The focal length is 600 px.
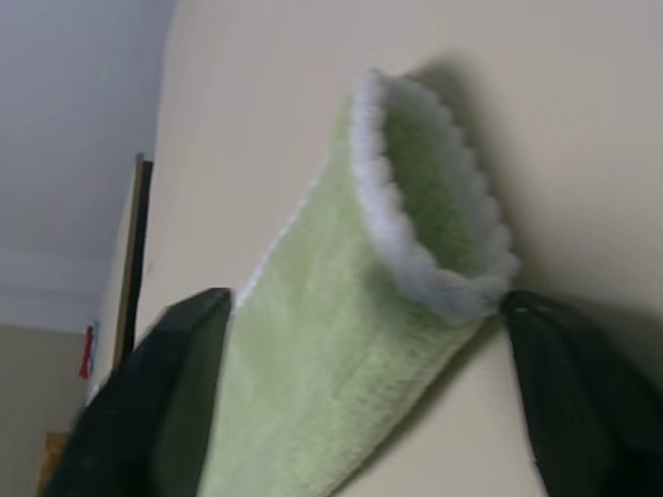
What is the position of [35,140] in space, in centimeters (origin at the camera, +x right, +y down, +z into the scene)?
(-90.5, -32.9, 175.1)

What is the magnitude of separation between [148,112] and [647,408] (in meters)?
1.78

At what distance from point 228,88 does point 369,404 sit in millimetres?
410

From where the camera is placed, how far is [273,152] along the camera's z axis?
33.5cm

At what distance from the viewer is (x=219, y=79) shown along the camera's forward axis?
22.41 inches

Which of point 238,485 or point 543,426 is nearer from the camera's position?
point 543,426

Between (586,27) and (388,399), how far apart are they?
102 millimetres

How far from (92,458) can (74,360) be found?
2591 mm

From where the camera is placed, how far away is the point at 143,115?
1.71 metres

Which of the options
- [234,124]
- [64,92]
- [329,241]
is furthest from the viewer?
[64,92]

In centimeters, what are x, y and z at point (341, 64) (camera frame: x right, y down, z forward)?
(0.4, -8.1, 26.2)

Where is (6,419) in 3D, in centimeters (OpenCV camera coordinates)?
(-123.6, 65.1, 214.6)

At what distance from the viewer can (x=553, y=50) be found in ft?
0.45

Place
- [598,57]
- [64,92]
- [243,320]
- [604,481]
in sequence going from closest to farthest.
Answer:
1. [604,481]
2. [598,57]
3. [243,320]
4. [64,92]

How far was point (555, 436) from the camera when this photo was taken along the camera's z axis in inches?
3.83

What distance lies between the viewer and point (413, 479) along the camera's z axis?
15.8 centimetres

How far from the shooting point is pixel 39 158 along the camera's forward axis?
180.7 cm

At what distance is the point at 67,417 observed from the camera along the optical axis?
224.8 cm

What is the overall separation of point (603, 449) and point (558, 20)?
0.319 feet

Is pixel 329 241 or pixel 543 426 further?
pixel 329 241

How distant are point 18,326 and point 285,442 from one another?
2578mm

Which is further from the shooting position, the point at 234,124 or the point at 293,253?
the point at 234,124

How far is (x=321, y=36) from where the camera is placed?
29.6 cm
